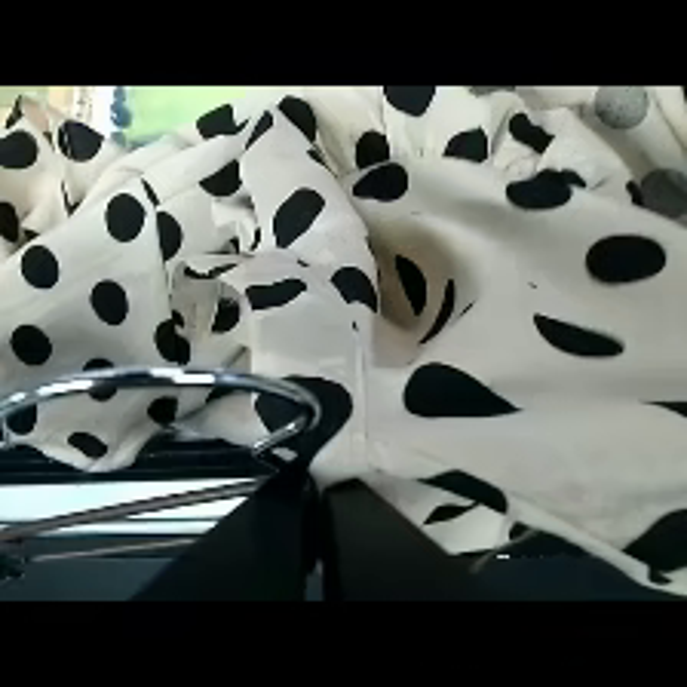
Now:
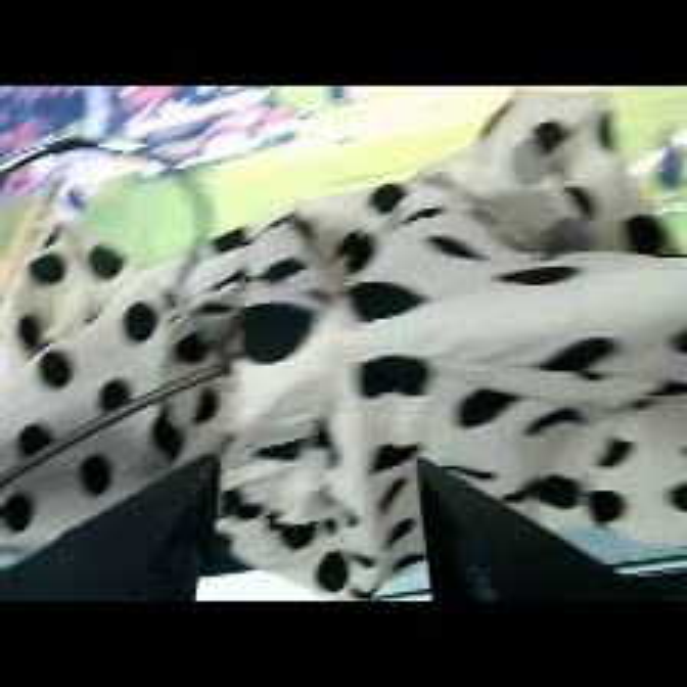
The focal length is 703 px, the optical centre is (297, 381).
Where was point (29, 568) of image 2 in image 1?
on the gripper
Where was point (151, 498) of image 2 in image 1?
on the gripper
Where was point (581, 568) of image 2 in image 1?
on the gripper
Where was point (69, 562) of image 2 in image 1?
on the gripper
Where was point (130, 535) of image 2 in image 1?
on the gripper
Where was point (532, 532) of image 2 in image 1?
on the gripper
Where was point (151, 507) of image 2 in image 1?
on the gripper
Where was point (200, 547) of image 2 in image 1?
on the gripper
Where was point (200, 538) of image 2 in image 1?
on the gripper
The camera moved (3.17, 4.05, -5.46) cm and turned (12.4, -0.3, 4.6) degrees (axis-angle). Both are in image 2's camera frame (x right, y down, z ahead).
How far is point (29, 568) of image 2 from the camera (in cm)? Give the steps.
Match in image 1: it moves with the camera, so can't triangulate
Depth by eye ≈ 13.5 cm
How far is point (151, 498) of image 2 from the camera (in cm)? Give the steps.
Match in image 1: it moves with the camera, so can't triangulate
Depth by eye ≈ 17.2 cm
